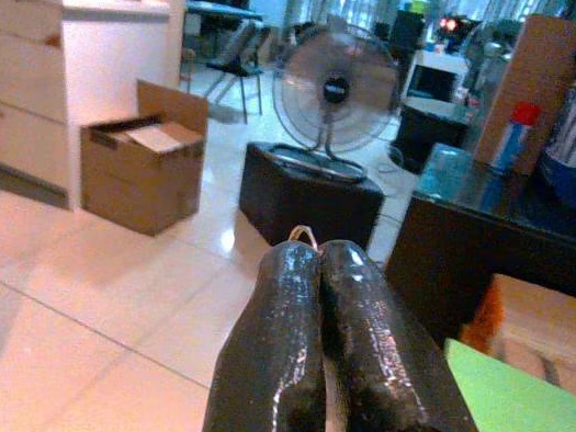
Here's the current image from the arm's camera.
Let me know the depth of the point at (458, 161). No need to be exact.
Approximately 114 cm.
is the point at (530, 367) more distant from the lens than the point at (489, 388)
yes
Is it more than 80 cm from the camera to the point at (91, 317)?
yes
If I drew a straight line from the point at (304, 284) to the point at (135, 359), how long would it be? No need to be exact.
Just about 109 cm.
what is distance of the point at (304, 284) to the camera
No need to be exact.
Its depth is about 8 cm.
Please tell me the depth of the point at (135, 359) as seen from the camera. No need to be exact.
Roughly 105 cm.
